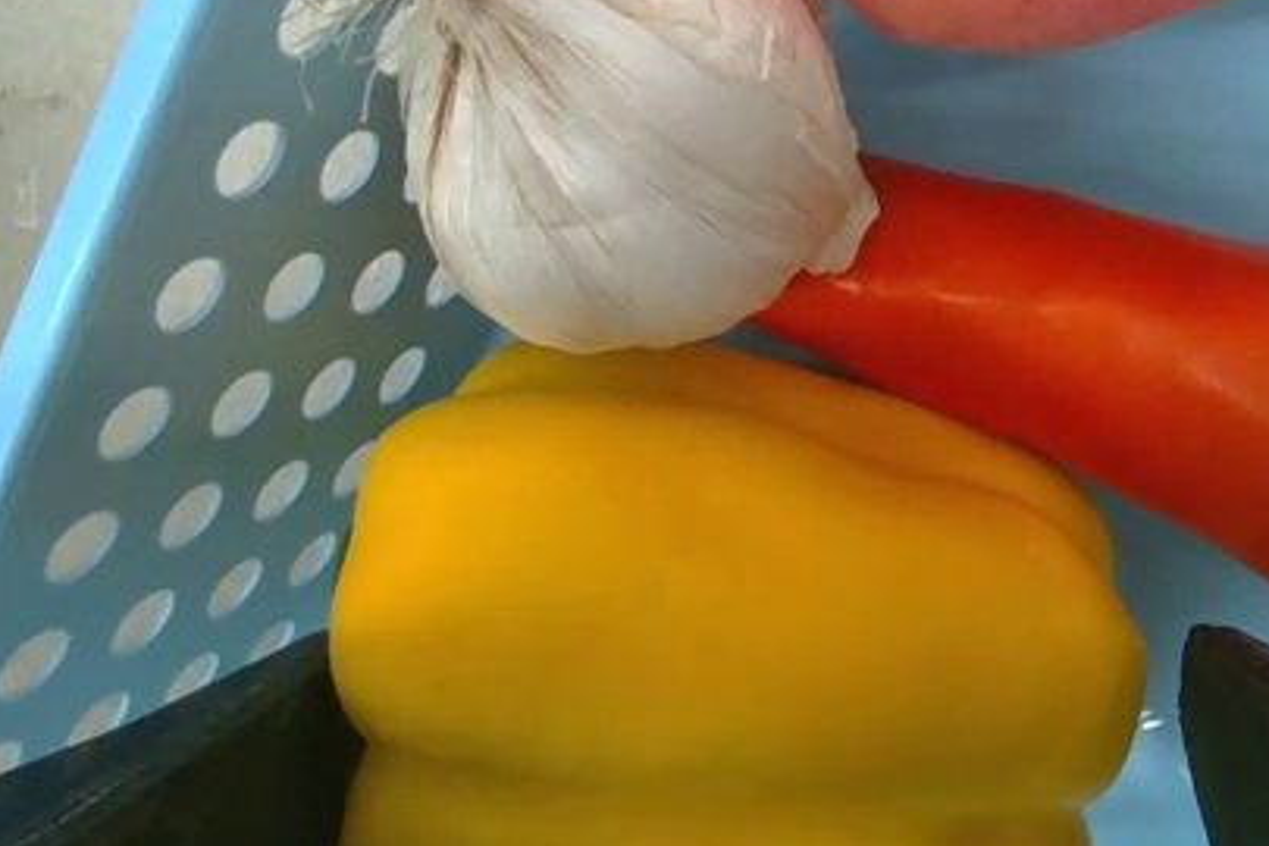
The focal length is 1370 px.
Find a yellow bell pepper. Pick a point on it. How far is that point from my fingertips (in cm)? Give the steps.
Where the fingertips would meet: at (773, 662), depth ~ 14.6 cm
Yellow bell pepper: at (737, 656), depth ~ 11.9 cm
Ahead = object depth - fingertip depth = 11.9 - 14.6 = -2.7 cm
Right of the fingertips ~ -0.3 cm
Down from the fingertips ~ -0.7 cm
Straight-line distance = sqrt(ahead**2 + right**2 + down**2) = sqrt((-2.7)**2 + (-0.3)**2 + (-0.7)**2) = 2.8 cm
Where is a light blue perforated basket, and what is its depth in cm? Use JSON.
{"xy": [239, 324], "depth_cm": 14.2}
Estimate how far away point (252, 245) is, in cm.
13.6
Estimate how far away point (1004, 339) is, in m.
0.145
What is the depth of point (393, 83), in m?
0.139
